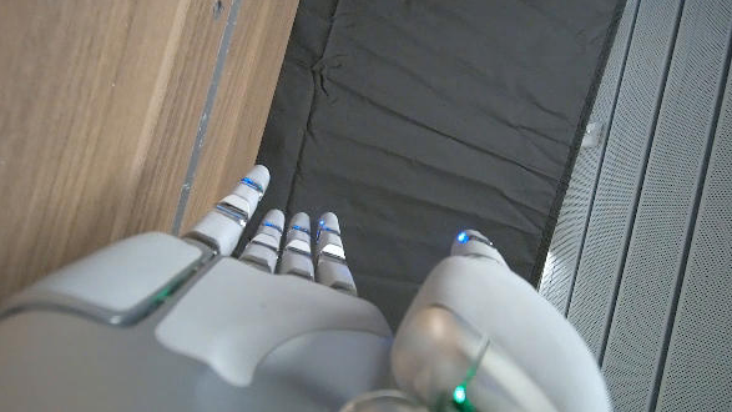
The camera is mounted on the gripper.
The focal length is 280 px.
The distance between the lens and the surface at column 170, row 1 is seven inches.
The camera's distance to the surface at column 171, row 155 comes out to eight inches.
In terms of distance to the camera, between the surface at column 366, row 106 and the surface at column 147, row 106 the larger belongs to the surface at column 366, row 106.
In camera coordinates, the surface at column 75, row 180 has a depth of five inches.
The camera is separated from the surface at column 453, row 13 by twenty-nine inches.
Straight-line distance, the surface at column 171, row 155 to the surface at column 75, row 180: three inches.
